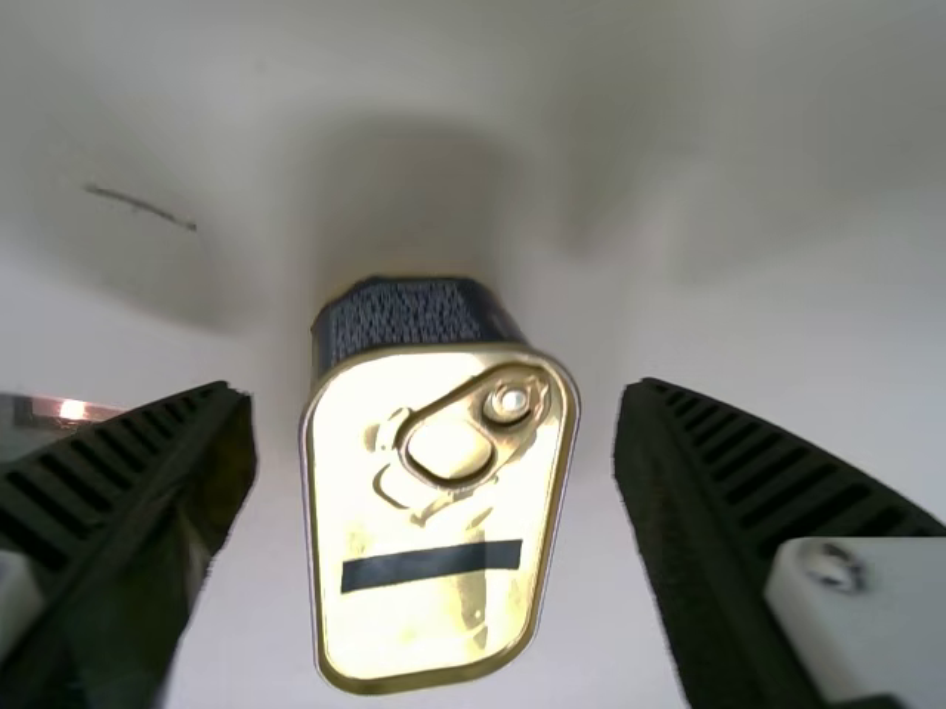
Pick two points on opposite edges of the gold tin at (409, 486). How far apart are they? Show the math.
Actual size ≈ 5.2 cm
Edge pixels: (303, 486), (563, 486)
Size in the image = 563 - 303 = 260 px
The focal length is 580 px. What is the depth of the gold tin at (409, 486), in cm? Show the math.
Depth = focal length * actual size / size in the image = 580 * 5.2 / 260 = 11.6 cm
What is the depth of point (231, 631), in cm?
19.2
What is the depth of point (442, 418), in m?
0.107
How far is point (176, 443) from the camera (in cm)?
9.6
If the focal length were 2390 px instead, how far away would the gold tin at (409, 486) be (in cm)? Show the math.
Depth = focal length * actual size / size in the image = 2390 * 5.2 / 260 = 47.8 cm
